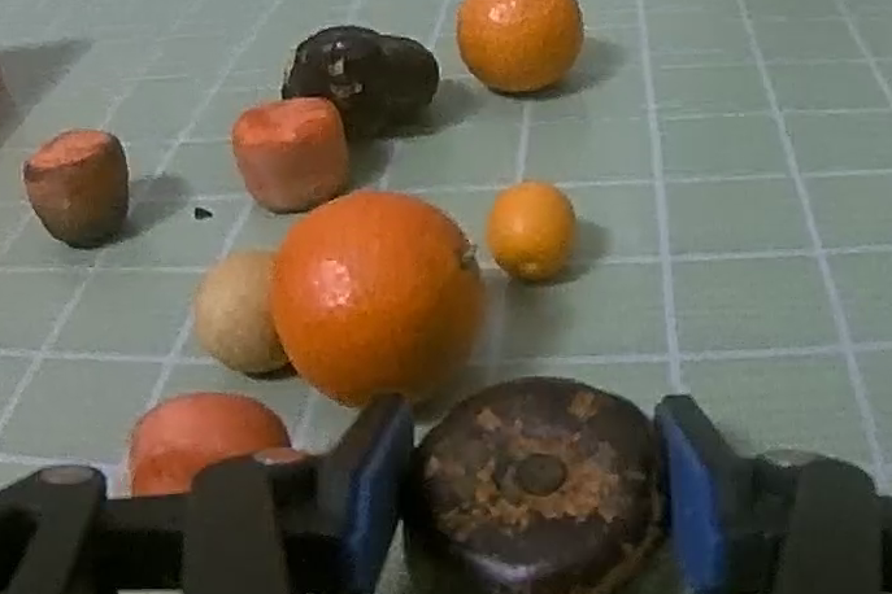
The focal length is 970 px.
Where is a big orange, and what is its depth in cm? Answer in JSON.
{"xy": [373, 287], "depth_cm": 16.5}
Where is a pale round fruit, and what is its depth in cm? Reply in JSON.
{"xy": [235, 327], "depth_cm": 18.5}
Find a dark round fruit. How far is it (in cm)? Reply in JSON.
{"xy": [539, 485], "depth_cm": 12.3}
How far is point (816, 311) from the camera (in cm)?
19.9
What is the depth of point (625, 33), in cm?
32.5
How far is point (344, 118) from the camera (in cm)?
26.3
